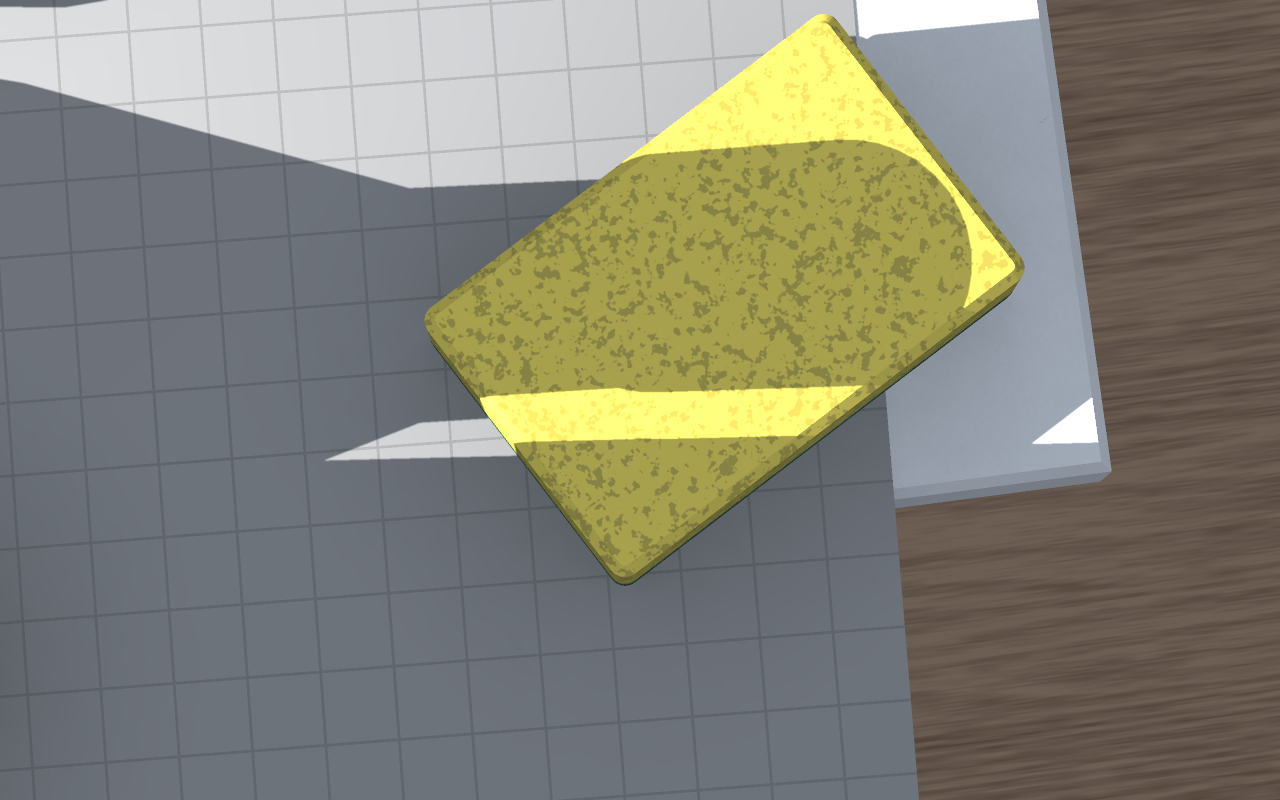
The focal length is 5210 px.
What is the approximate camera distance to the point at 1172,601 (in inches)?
65.39

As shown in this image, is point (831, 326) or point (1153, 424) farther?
point (1153, 424)

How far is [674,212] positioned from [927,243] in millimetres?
48

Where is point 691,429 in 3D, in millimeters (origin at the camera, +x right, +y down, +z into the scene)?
(10, 6, 972)

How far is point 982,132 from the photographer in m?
1.010

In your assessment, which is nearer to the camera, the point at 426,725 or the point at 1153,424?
the point at 426,725

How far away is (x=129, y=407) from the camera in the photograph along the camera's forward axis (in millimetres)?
1004

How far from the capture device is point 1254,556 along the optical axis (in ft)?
5.454

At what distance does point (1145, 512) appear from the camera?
5.458ft

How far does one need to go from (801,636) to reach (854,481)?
0.032 meters

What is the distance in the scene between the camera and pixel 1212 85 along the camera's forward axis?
1.676 meters

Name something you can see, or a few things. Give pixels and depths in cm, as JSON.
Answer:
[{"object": "sponge", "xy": [724, 299], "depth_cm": 97.5}]

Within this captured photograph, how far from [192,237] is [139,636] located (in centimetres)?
7.8

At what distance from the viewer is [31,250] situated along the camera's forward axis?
1.007 m

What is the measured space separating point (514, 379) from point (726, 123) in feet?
0.205

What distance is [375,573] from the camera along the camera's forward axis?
1.002m

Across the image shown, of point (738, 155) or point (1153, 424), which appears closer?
point (738, 155)

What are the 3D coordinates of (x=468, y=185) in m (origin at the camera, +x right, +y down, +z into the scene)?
(-0.033, -0.042, 1.008)
